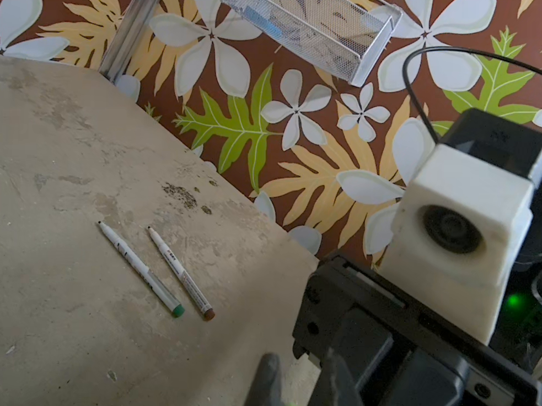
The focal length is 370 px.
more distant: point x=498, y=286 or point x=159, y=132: point x=159, y=132
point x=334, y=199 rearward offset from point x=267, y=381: 25.5 inches
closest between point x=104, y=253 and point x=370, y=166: point x=104, y=253
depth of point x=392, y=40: 24.9 inches
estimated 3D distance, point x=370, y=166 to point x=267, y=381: 25.5 inches
